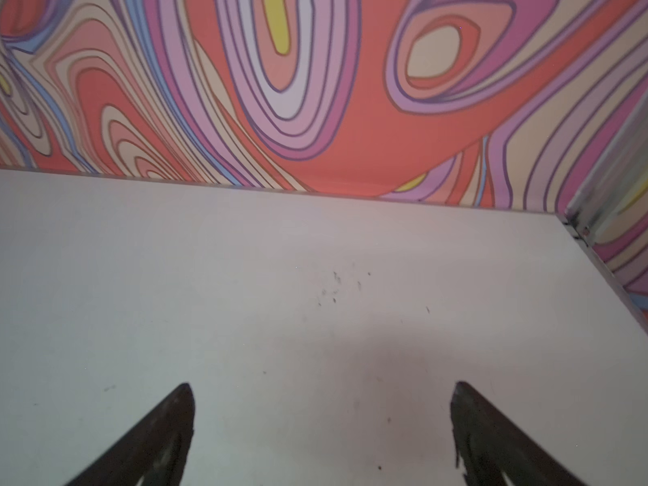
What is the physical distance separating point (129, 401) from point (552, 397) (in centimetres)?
34.8

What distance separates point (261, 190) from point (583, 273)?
0.456 m

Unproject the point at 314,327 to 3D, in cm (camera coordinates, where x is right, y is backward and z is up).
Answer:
(-1.0, -27.1, -7.9)

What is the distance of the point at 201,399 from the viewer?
0.736 ft

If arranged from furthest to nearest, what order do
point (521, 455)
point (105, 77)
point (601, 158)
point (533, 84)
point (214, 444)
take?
point (105, 77) > point (601, 158) > point (533, 84) > point (214, 444) > point (521, 455)

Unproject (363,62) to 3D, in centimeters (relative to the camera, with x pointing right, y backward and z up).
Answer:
(5.1, -35.5, 22.1)

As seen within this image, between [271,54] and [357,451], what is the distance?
0.427m

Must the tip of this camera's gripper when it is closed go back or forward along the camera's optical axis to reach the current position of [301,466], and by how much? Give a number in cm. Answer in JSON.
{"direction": "forward", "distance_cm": 9.9}

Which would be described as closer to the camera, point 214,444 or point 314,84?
point 214,444

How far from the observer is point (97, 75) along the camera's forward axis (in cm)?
41.4

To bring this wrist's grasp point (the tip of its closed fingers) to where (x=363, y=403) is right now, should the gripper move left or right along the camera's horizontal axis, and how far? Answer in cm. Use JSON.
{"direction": "right", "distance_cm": 3.5}

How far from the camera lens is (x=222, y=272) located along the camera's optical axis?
0.323m

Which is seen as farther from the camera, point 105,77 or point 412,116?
point 105,77

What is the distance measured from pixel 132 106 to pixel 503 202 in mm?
613

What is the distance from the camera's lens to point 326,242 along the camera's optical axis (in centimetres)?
36.0

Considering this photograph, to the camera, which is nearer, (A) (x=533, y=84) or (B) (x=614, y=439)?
(B) (x=614, y=439)

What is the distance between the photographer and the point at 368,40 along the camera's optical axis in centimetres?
34.1

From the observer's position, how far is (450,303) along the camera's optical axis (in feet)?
0.956

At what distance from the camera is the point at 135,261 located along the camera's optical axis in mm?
336

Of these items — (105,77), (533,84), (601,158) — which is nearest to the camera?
(533,84)

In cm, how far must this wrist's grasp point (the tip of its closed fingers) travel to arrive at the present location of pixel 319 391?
15.0

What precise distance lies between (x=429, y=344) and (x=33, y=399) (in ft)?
1.135

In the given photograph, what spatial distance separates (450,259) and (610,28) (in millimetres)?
284

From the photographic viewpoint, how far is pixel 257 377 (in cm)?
23.7

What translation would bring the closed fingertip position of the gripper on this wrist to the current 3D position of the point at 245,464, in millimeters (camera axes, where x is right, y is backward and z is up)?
(-53, -100, -98)

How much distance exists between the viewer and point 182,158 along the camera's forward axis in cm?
47.8

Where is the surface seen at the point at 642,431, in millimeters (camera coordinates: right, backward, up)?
(240, -211, -132)
